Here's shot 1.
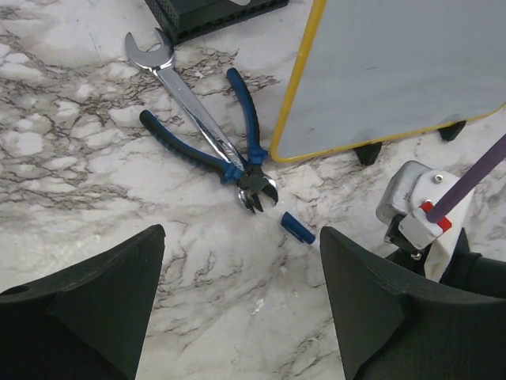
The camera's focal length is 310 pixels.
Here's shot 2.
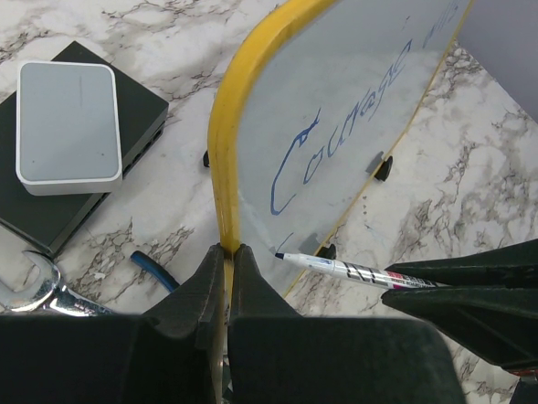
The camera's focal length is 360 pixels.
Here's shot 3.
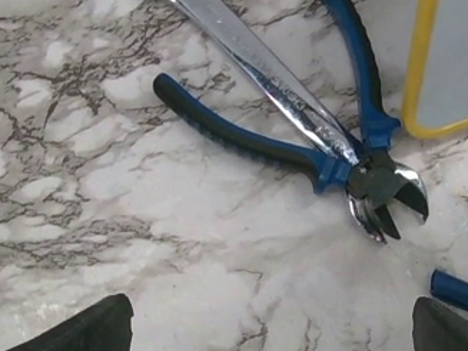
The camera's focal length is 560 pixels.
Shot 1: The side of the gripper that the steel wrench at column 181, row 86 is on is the left.
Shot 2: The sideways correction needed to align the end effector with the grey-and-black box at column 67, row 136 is 13 centimeters left.
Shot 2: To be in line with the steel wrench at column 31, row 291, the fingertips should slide 17 centimeters left.
